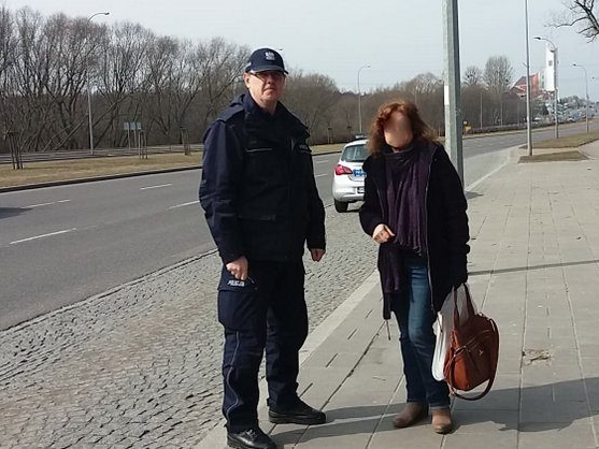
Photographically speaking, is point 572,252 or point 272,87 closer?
point 272,87

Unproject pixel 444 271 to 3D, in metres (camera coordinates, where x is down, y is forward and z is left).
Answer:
(0.24, 4.03, -0.75)

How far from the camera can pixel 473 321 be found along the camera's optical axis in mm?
4126

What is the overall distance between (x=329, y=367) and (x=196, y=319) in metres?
2.27

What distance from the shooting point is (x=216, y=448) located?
407cm

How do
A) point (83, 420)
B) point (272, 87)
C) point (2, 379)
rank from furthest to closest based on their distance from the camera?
point (2, 379), point (83, 420), point (272, 87)

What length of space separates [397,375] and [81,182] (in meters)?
27.5

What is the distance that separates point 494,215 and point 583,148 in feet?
108

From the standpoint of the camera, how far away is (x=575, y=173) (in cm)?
2576

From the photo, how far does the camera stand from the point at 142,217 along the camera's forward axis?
16.6 m

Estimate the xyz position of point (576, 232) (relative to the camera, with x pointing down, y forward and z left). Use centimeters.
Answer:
(12, 1162, -412)

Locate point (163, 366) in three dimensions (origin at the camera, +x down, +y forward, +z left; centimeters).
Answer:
(105, 581, 100)

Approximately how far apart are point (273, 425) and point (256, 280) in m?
0.92

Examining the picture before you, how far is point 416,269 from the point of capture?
13.4 ft

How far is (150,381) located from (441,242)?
8.14 feet

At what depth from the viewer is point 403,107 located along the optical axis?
4078mm

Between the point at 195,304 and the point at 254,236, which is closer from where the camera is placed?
the point at 254,236

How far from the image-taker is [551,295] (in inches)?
288

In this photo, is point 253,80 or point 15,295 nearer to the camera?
point 253,80

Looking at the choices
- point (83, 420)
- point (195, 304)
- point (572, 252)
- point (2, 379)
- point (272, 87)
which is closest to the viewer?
point (272, 87)

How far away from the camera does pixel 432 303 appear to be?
4.03 metres

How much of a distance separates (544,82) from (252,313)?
45841 millimetres

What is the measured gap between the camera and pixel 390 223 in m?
4.12
